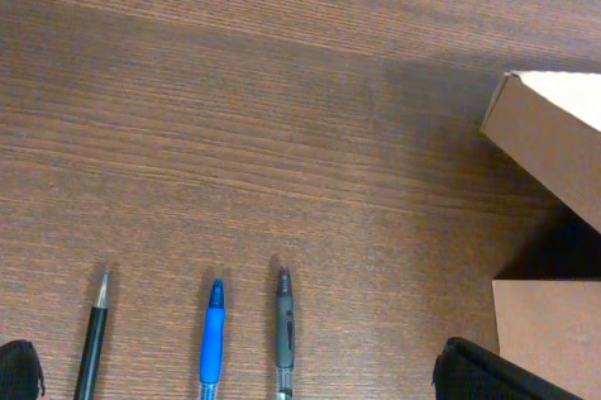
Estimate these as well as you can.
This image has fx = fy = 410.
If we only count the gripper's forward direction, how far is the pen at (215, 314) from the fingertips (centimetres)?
11.3 cm

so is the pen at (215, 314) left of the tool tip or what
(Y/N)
Y

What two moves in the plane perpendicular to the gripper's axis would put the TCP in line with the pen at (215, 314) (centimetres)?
1.6 cm to the left, 7.9 cm down

